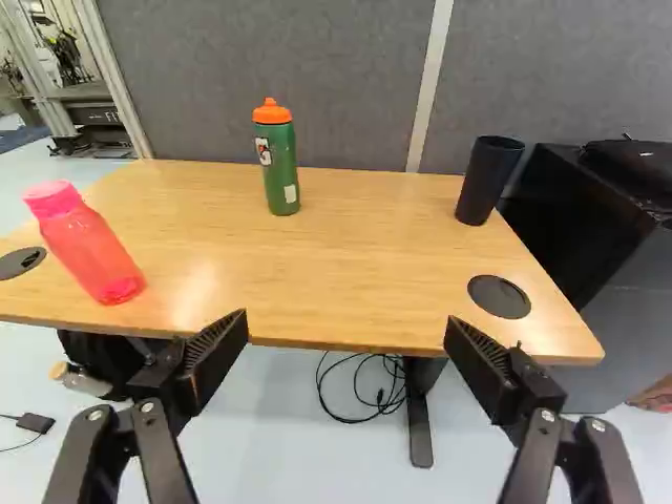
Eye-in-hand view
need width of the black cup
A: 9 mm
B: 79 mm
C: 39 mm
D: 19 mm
B
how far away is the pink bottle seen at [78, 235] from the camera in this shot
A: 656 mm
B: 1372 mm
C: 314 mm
C
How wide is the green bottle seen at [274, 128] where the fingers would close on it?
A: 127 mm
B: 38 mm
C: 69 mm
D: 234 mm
C
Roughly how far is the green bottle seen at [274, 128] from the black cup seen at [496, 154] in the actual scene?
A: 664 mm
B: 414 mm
B
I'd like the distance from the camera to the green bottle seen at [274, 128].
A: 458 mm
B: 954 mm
A
